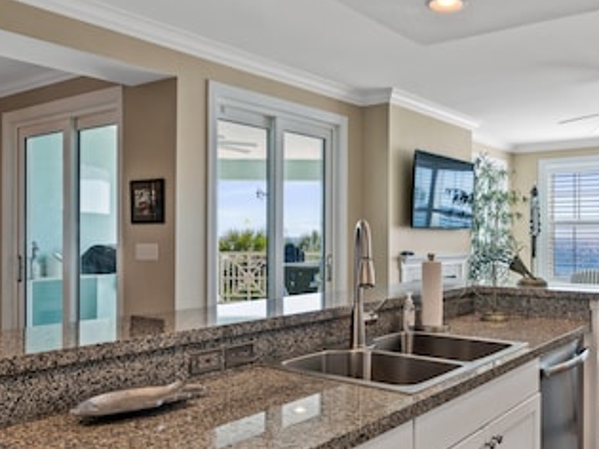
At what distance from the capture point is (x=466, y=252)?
667 cm

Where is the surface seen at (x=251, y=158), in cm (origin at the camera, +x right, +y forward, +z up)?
(-35, 496, 51)

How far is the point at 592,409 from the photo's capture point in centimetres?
254

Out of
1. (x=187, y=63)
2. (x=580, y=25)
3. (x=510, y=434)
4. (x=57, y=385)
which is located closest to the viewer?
(x=57, y=385)

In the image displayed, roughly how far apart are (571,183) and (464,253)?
97.9 inches

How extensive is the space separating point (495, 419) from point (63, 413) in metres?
1.17

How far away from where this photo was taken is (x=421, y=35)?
112 inches

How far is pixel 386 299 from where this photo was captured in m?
2.38

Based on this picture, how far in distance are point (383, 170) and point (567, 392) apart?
3436 mm

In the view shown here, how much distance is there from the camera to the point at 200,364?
1.76 meters

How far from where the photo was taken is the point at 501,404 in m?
1.81

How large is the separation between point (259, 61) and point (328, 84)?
31.3 inches

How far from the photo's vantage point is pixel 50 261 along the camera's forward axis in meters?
5.45

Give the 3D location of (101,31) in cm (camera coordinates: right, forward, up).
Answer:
(-112, 384, 111)

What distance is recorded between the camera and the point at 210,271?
14.7 feet

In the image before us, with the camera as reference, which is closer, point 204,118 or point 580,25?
point 580,25

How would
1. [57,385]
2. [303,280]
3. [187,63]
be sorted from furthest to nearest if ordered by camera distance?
1. [303,280]
2. [187,63]
3. [57,385]

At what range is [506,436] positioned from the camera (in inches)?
72.6

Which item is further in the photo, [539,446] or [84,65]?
[84,65]

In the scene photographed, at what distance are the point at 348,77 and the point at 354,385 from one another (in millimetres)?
3835

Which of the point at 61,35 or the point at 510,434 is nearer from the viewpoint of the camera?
the point at 510,434

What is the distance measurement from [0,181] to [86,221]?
128cm

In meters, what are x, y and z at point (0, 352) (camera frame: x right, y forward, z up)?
(-0.63, 1.44, -0.28)
